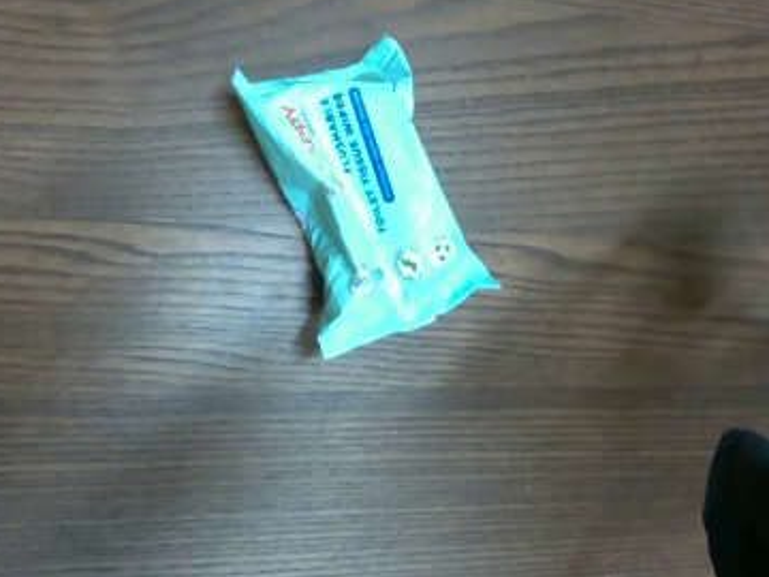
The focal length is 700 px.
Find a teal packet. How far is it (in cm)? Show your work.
Position in the image: (332, 116)
Edges: (329, 72), (413, 328)
Apparent size = √((413 − 329)² + (328 − 72)²) = 269 px
Actual size ≈ 11.3 cm
Depth = focal length × actual size ÷ apparent size = 700 × 11.3 ÷ 269 = 29.4 cm
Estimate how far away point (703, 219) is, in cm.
36.3
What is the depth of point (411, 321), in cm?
29.0
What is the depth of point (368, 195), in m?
0.285
